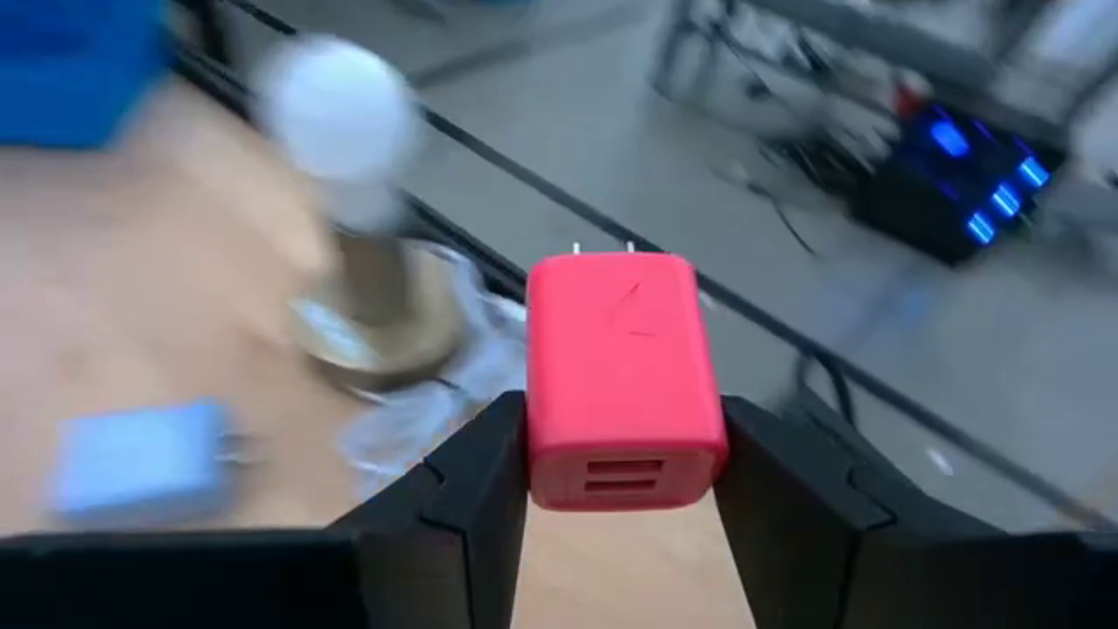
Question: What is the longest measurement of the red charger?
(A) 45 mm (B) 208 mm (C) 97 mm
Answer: (A) 45 mm

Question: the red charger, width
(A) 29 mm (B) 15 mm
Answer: (A) 29 mm

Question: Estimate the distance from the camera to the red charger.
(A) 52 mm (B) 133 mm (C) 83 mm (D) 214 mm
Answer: (C) 83 mm

